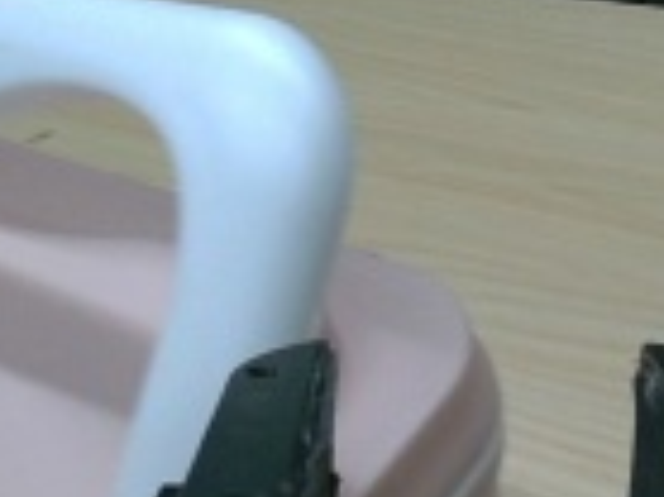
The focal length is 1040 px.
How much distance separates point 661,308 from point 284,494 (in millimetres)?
326

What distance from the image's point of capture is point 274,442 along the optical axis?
82 mm

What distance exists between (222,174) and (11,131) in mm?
470

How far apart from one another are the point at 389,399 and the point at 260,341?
47 mm

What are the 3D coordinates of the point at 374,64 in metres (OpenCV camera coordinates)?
(0.024, -0.095, 0.559)

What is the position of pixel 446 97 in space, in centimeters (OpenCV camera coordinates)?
(5.8, -7.3, 52.0)

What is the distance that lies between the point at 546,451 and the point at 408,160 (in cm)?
18.7

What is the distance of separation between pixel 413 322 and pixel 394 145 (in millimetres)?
326

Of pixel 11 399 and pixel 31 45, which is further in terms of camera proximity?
pixel 11 399

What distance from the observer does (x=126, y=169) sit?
518 mm

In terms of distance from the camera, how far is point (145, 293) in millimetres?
197

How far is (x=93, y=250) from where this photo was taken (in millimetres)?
209

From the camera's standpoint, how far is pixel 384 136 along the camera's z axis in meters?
0.503

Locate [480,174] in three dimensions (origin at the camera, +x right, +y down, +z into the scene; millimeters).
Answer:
(66, -32, 463)

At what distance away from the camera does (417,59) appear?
55.7 centimetres

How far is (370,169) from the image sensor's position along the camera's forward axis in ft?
1.577

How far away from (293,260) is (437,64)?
1.461 feet

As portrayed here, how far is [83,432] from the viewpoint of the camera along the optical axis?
0.569ft

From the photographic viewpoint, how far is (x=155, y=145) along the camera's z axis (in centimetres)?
53.2
